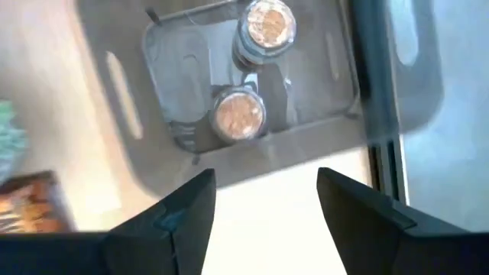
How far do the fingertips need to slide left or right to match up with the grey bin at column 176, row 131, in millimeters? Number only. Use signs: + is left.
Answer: 73
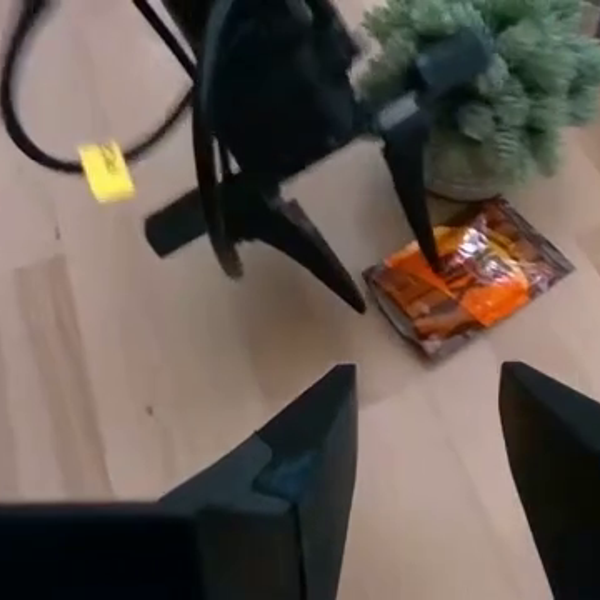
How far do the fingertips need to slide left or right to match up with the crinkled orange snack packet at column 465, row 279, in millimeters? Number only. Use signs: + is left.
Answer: -43
